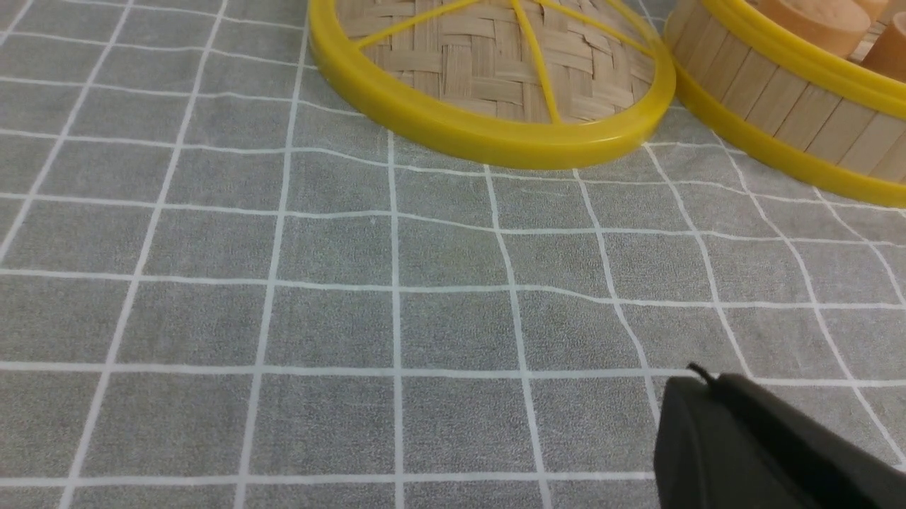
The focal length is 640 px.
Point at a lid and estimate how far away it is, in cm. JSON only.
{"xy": [489, 71], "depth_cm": 34.2}
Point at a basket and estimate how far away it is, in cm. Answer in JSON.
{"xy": [785, 99], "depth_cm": 35.7}
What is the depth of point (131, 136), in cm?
29.2
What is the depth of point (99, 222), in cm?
25.6
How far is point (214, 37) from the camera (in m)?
0.36
